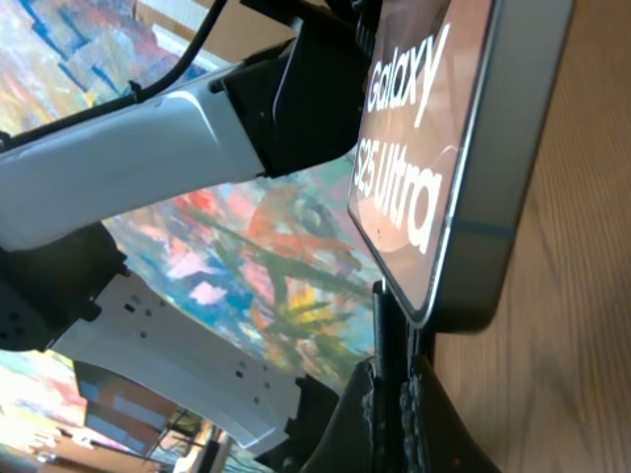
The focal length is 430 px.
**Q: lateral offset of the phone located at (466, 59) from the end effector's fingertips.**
Right by 10 mm

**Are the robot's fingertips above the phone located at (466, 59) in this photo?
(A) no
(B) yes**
(A) no

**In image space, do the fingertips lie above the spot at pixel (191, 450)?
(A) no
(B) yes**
(B) yes

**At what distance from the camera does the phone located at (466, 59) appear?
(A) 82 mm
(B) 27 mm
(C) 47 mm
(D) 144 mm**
(C) 47 mm

